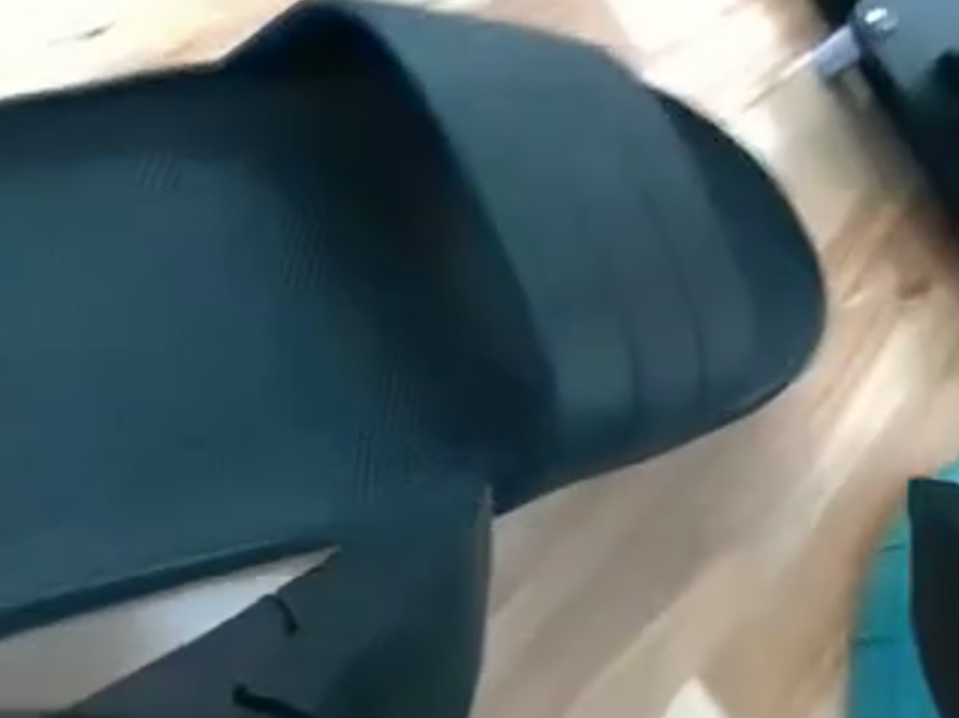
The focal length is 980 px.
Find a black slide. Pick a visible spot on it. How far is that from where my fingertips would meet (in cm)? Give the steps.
Where the fingertips would meet: at (716, 526), depth ≈ 11.0 cm
Black slide: at (107, 336), depth ≈ 16.0 cm
Forward = object depth − fingertip depth = 16.0 − 11.0 = 5.0 cm
Right of the fingertips ≈ -9.5 cm
Down from the fingertips ≈ -2.2 cm
Straight-line distance = √(forward² + right² + down²) = √(5.0² + (-9.5)² + (-2.2)²) = 11.0 cm
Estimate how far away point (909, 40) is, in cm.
34.4
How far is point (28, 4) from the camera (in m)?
0.201
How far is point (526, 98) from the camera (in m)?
0.178
